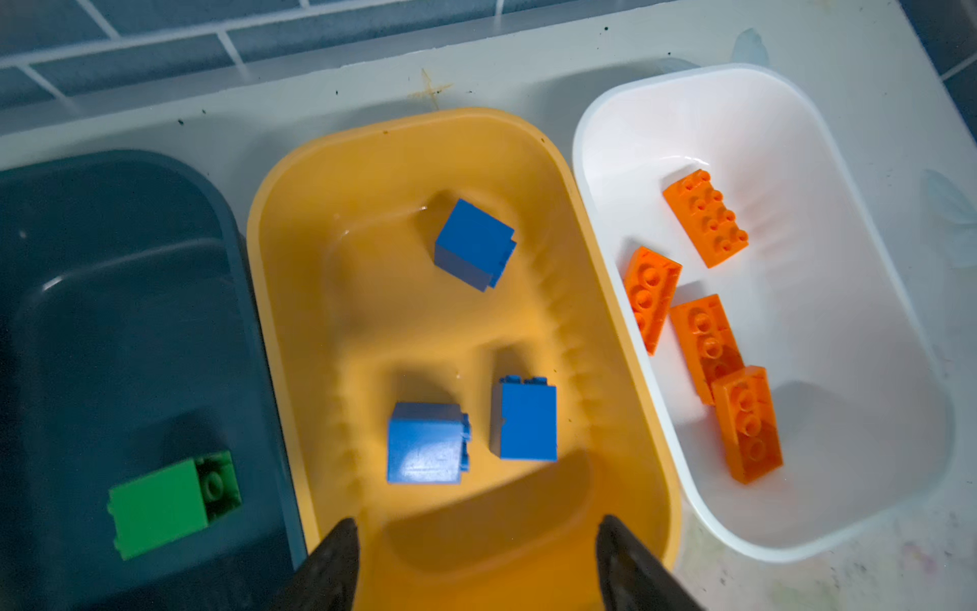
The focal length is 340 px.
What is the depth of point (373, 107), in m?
0.244
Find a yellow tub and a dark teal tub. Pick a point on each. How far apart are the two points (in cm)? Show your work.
Yellow tub: at (295, 296), depth: about 18.3 cm
Dark teal tub: at (106, 212), depth: about 18.0 cm
Offset across the image: about 10.6 cm
Depth offset = 18.3 - 18.0 = 0.3 cm
Distance = sqrt(offset across the image^2 + depth offset^2) = sqrt(10.6^2 + 0.3^2) = 10.6 cm
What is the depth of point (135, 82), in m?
0.244
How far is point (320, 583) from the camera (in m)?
0.071
